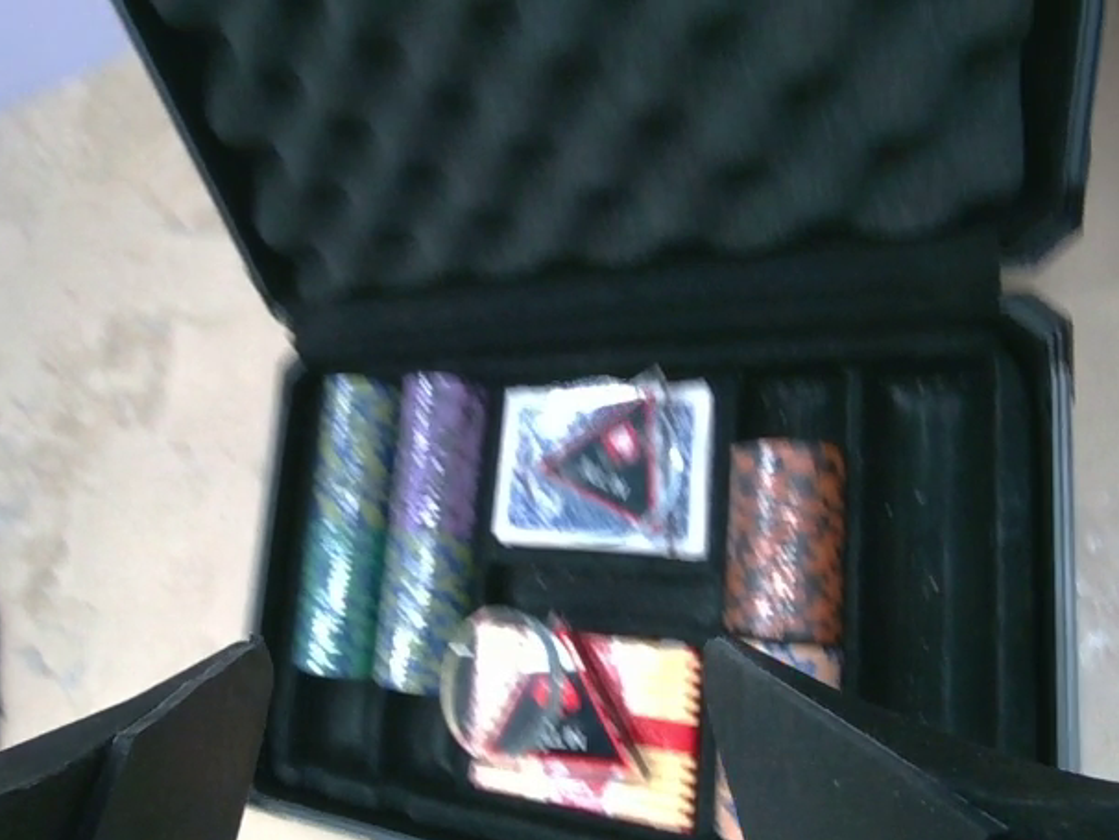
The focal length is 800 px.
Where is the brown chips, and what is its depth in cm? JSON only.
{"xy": [785, 519], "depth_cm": 27.8}
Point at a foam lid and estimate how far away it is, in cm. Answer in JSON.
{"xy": [626, 150], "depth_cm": 28.8}
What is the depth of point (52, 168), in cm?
61.2
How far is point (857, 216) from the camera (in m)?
0.272
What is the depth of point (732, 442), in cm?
31.2
